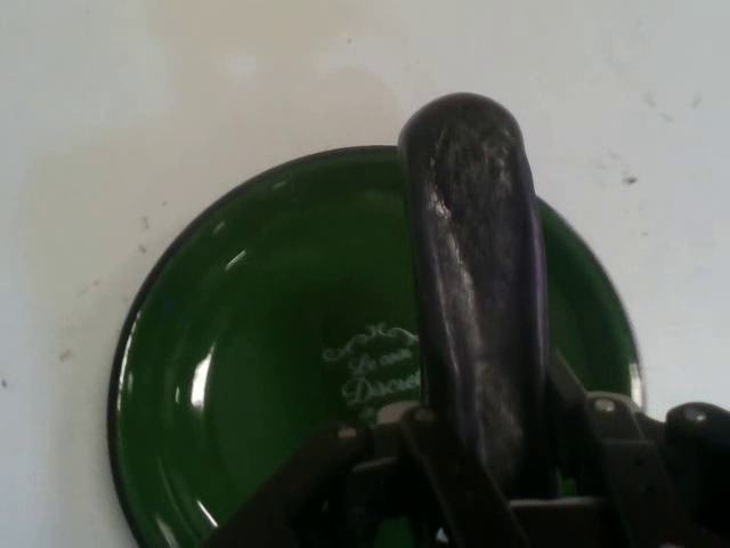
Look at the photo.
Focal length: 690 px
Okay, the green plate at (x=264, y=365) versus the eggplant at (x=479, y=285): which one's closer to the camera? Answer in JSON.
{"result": "eggplant"}
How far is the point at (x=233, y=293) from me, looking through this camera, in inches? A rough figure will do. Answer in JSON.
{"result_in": 13}
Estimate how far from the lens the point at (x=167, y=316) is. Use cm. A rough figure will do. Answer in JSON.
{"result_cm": 32}
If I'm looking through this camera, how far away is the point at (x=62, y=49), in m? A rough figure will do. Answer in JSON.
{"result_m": 0.38}
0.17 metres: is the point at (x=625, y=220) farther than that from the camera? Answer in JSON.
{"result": true}
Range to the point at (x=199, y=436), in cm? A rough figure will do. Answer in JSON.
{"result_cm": 31}
